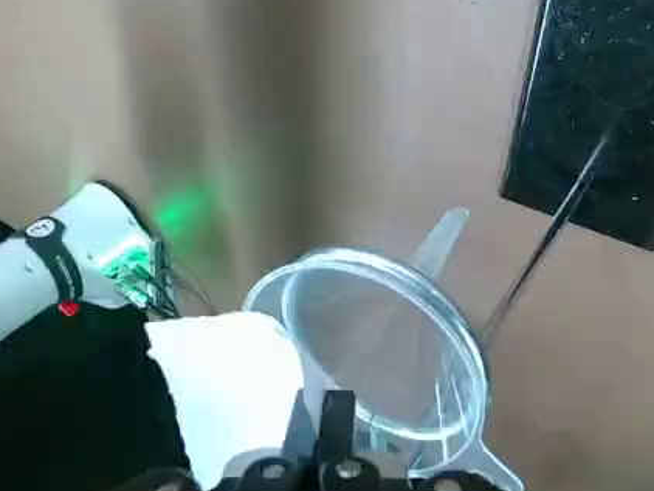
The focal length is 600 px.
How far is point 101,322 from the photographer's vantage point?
1.025m

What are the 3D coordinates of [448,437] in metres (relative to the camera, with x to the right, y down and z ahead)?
(0.042, 0.066, 0.210)

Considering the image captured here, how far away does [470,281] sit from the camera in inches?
23.73

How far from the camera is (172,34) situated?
0.665 metres

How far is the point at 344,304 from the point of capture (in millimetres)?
215

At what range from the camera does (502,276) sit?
1.886ft

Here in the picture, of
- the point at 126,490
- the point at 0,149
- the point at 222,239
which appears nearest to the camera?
the point at 126,490

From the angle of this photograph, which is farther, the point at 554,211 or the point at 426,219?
the point at 426,219

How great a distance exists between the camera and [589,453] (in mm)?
633

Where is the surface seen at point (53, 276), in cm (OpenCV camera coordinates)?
(-37.6, 4.1, 85.1)

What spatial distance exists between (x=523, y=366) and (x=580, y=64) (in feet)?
1.089

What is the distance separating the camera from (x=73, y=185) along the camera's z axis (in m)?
0.997

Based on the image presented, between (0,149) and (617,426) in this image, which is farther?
(0,149)

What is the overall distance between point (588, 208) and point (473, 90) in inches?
5.27

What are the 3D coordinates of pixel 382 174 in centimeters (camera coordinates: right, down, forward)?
(5.5, -7.2, 59.5)

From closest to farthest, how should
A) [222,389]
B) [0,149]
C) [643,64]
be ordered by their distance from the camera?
[222,389] → [643,64] → [0,149]

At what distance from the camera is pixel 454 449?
0.683ft

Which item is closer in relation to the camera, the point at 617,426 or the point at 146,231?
the point at 617,426

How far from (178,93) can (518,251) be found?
0.433 meters

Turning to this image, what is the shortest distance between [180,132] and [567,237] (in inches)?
18.93

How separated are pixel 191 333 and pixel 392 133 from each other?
408 mm

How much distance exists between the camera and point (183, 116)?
0.732 meters

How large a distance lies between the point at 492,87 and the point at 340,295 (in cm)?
32.8
